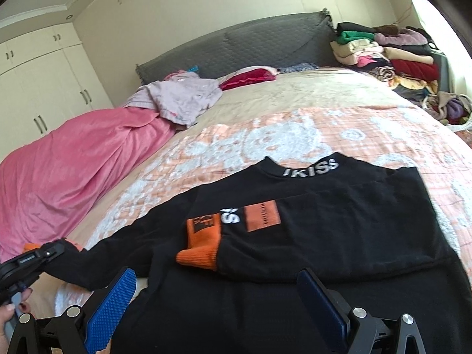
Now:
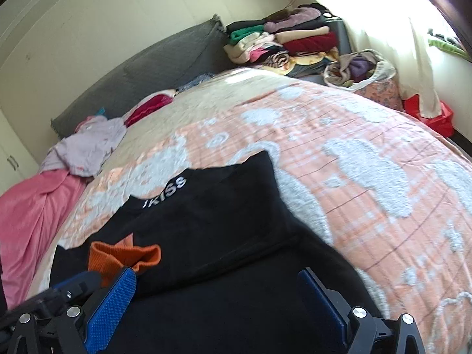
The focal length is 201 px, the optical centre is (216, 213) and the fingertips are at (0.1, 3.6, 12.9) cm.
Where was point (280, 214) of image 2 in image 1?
[440, 235]
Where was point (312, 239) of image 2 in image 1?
[459, 264]
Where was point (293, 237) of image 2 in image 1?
[448, 258]
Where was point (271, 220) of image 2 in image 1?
[434, 238]
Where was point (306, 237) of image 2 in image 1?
[456, 262]
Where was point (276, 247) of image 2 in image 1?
[437, 263]
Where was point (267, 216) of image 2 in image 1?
[431, 232]
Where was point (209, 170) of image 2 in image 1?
[363, 164]
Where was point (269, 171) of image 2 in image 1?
[424, 189]
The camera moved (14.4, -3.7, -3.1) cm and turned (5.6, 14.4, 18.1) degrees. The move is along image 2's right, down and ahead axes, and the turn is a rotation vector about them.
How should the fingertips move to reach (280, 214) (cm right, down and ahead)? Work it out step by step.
In image 1: (440, 235)
Lens distortion: too large to triangulate
Estimated depth ≈ 20.2 cm
Right of the camera ≈ 6.7 cm
Down from the camera ≈ 0.0 cm
Offset = (right, down, depth) − fingertips = (6.7, 0.0, 20.2) − (0.1, 3.6, 12.9) = (6.6, -3.6, 7.3) cm
Would the fingertips close on that exact spot? no
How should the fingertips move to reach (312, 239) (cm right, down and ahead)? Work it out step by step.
In image 1: (459, 264)
Lens distortion: too large to triangulate
Estimated depth ≈ 16.6 cm
Right of the camera ≈ 8.7 cm
Down from the camera ≈ 2.3 cm
Offset = (right, down, depth) − fingertips = (8.7, 2.3, 16.6) − (0.1, 3.6, 12.9) = (8.6, -1.3, 3.7) cm
Would the fingertips close on that exact spot? no
